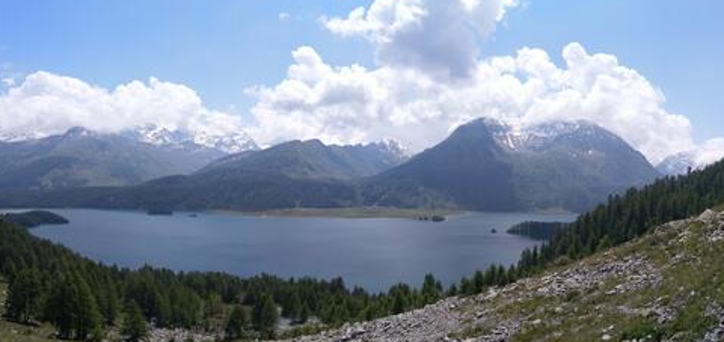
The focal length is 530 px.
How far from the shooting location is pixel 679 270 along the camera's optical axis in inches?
1066

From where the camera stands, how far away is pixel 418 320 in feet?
140

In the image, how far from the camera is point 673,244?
3407 cm

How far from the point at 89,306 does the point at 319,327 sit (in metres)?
26.3

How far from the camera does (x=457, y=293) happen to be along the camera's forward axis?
2963 inches

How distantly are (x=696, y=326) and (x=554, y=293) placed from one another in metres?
16.9

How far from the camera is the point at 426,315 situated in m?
44.2

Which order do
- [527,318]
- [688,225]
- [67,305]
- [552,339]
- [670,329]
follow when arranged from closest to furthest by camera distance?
[670,329]
[552,339]
[527,318]
[688,225]
[67,305]

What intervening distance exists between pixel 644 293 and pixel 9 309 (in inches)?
2829

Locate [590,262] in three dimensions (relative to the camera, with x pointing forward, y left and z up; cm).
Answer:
(4203, -1890, -759)

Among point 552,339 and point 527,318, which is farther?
point 527,318

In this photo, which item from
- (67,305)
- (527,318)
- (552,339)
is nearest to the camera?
(552,339)

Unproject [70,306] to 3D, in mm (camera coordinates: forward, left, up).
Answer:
(62072, 33034, -15489)

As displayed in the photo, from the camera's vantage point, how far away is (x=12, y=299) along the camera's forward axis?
6731 cm

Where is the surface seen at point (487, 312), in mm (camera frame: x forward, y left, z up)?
(35961, -8833, -9900)

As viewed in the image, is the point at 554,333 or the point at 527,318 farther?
the point at 527,318

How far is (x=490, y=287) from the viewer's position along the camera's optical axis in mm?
60709

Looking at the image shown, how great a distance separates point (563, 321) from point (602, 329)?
4.82 m

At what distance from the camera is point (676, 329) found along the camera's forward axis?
61.4 ft

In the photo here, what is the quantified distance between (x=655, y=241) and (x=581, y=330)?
760 inches

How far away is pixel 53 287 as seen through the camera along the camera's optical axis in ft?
227

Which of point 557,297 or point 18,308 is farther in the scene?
point 18,308

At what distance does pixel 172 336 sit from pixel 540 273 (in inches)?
2174
